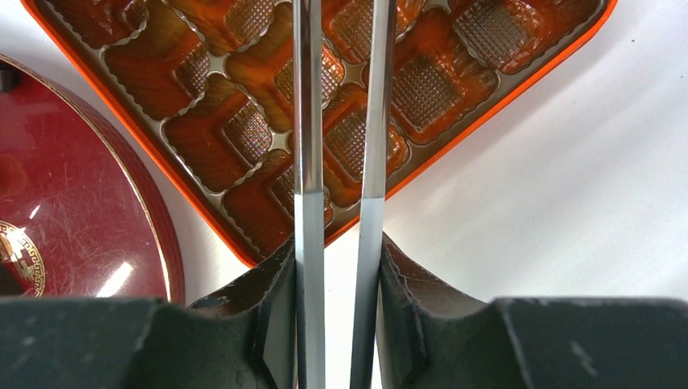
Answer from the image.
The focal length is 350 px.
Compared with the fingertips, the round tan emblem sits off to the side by 22.7 centimeters left.
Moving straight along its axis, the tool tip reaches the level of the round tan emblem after 4.2 centimeters.
